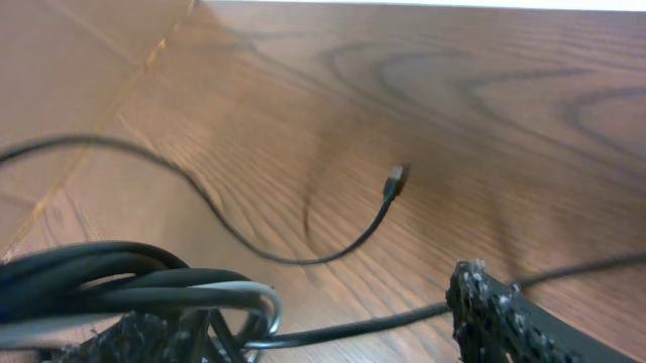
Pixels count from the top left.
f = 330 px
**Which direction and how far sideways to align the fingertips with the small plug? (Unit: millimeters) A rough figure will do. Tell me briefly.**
It's 74 mm to the right.

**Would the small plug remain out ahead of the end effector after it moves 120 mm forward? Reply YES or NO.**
YES

